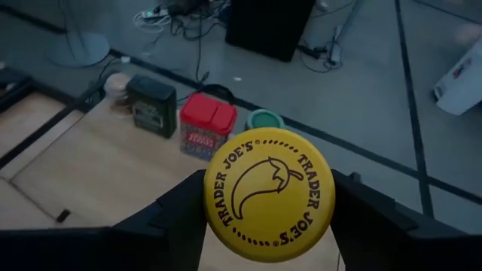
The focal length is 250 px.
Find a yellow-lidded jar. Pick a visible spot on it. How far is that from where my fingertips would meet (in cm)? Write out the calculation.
Where the fingertips would meet: pixel (267, 178), depth ≈ 10.9 cm
Yellow-lidded jar: pixel (268, 195), depth ≈ 8.2 cm
Ahead = object depth − fingertip depth = 8.2 − 10.9 = -2.7 cm
Right of the fingertips ≈ -0.2 cm
Down from the fingertips ≈ 0.1 cm
Straight-line distance = √(ahead² + right² + down²) = √((-2.7)² + (-0.2)² + 0.1²) = 2.7 cm
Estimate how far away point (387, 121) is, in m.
1.905
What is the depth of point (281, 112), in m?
1.757
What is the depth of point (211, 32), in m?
2.201
